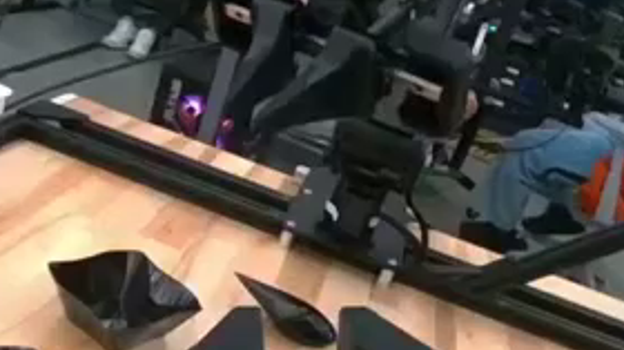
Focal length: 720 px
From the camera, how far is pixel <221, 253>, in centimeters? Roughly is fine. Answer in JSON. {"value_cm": 68}
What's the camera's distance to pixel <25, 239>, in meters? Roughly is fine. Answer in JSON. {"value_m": 0.59}
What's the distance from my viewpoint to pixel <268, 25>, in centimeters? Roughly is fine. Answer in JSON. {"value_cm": 47}
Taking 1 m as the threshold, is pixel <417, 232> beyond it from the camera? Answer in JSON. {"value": false}
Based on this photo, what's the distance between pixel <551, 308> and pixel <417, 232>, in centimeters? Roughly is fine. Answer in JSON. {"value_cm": 15}
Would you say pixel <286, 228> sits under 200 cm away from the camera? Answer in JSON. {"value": true}
